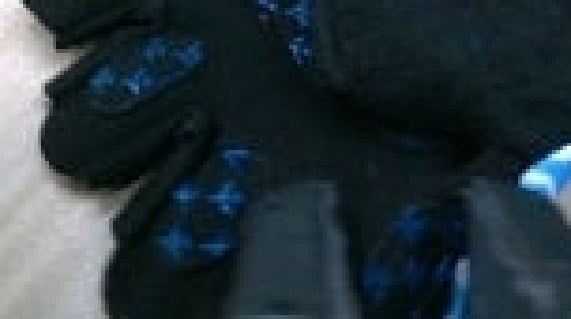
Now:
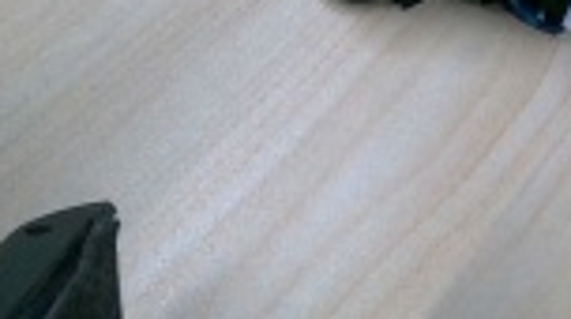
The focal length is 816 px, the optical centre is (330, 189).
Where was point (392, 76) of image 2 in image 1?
hidden
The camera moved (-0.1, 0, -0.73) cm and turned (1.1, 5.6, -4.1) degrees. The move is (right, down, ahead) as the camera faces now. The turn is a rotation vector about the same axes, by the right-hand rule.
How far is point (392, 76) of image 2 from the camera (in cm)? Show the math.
Same point in image 1: hidden, so can't triangulate
Depth ≈ 14.2 cm
